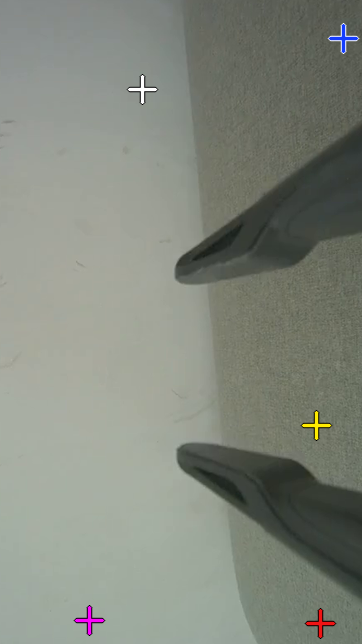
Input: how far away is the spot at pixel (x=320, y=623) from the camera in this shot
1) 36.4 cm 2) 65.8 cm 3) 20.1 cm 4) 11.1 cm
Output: 1
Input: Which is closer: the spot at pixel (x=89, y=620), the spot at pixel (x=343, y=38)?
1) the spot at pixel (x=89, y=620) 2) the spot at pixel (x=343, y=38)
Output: 2
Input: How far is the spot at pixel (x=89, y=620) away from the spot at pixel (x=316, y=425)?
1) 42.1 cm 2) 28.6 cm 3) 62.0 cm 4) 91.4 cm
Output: 1
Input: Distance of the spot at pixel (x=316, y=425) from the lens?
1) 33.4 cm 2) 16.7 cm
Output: 1
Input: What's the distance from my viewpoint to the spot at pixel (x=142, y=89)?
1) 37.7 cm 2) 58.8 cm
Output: 2
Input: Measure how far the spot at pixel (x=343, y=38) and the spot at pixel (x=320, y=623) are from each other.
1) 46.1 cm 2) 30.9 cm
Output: 1
